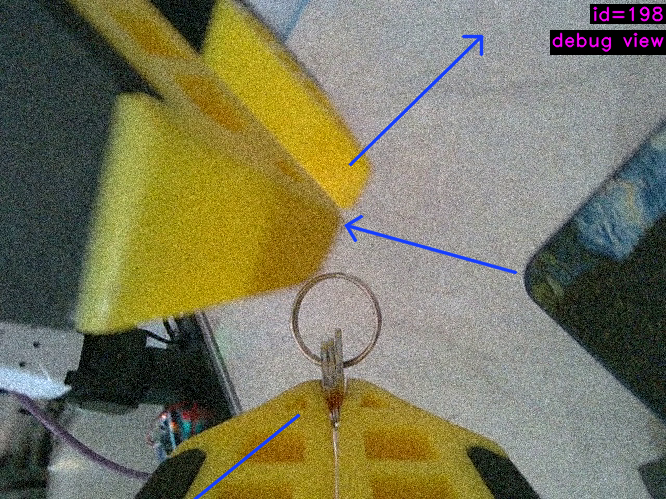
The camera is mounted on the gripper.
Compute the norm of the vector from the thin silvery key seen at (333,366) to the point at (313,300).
11.3 in
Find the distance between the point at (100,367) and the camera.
15.1 in
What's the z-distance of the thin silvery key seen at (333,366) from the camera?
3.5 in
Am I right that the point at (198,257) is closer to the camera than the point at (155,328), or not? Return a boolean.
true
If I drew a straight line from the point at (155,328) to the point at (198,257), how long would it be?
23.4 in
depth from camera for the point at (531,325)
9.0 in
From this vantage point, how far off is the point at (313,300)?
14.8 in
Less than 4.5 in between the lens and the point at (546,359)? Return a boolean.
false
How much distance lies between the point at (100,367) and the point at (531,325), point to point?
14.6 in
